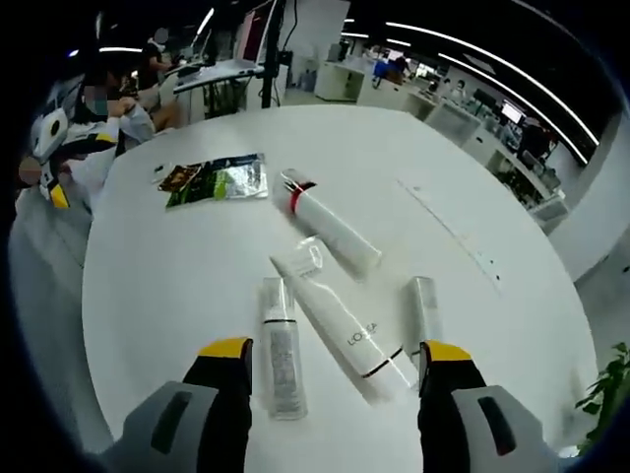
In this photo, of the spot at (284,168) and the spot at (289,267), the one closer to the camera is the spot at (289,267).
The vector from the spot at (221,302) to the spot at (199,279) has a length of 3.9 centimeters.
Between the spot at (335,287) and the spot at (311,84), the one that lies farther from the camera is the spot at (311,84).
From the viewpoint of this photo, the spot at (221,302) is 18.4 centimeters away.
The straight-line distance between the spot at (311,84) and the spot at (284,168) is 413.1 centimeters.
